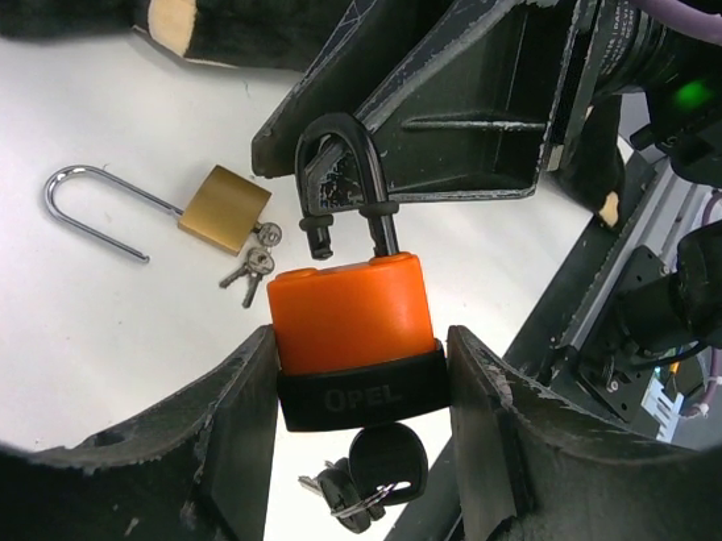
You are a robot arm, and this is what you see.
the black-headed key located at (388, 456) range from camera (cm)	14
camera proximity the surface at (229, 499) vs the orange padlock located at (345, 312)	surface at (229, 499)
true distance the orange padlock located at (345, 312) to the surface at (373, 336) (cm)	1
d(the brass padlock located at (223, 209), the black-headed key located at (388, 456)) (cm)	26
